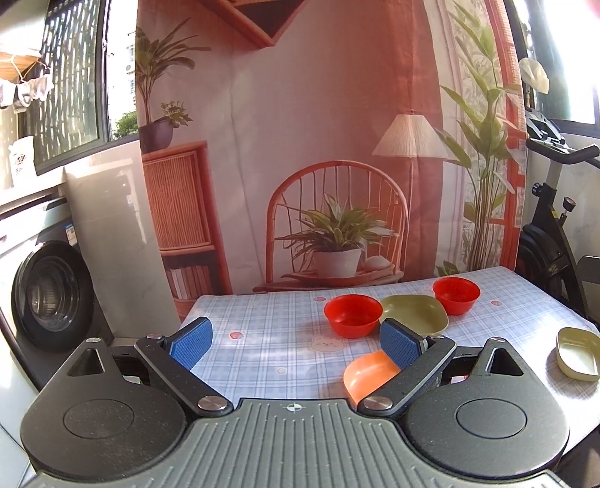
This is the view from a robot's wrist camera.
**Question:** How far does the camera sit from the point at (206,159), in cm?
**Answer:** 69.2 centimeters or so.

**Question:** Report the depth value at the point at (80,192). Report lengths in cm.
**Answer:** About 105.9 centimeters from the camera.

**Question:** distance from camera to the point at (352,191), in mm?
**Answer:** Maybe 744 millimeters.

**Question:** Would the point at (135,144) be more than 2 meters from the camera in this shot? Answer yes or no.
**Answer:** No.

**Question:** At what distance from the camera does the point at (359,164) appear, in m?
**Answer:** Estimated at 0.714 meters.

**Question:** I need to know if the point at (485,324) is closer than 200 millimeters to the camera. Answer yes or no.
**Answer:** No.

